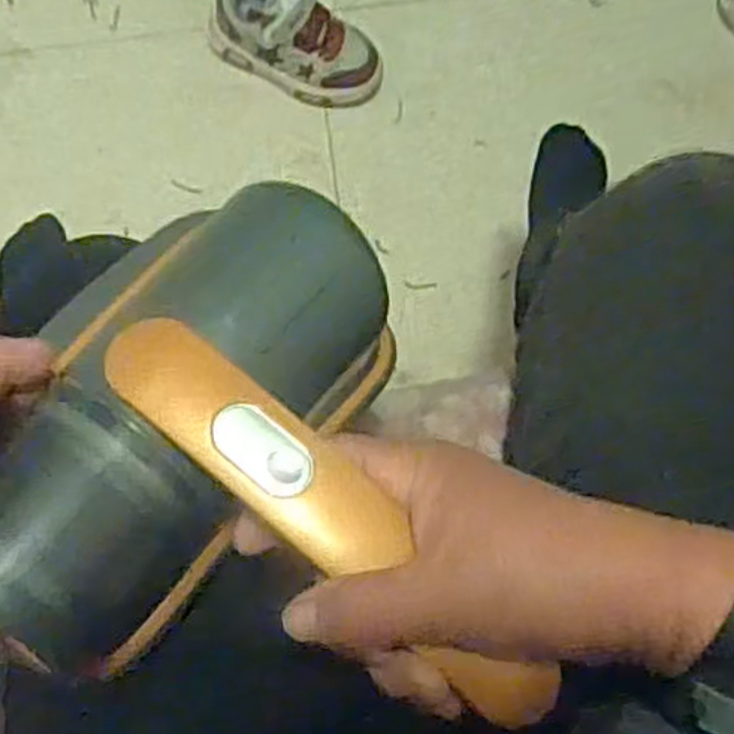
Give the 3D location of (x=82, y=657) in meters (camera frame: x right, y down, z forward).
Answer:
(-0.102, 0.103, 0.308)

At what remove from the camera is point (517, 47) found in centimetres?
125.3

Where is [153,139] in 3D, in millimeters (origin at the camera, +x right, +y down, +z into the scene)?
(-261, -260, 1145)

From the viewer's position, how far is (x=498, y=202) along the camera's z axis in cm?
120.7

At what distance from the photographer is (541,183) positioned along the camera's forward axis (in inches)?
36.09

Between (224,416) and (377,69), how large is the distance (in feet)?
3.168

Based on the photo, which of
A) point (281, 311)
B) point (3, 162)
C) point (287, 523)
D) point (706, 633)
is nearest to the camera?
point (706, 633)

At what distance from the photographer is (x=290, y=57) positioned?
3.705 feet

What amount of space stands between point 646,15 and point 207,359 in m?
1.147

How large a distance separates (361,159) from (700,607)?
987 millimetres

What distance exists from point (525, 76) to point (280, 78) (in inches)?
12.01

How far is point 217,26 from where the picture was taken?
45.27 inches

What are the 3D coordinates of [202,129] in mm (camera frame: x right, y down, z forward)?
(-202, -270, 1150)

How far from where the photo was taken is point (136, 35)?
45.90 inches

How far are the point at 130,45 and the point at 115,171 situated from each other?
0.148 m

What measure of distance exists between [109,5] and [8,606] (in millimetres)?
1045

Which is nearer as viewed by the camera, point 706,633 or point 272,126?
point 706,633

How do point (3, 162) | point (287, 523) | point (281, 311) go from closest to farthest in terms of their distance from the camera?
point (287, 523)
point (281, 311)
point (3, 162)

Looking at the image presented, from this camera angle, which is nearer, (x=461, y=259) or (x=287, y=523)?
(x=287, y=523)

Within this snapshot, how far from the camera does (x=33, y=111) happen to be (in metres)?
1.130

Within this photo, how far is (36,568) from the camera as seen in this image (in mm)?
276

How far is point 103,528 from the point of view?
0.943ft

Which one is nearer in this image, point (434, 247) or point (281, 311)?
point (281, 311)
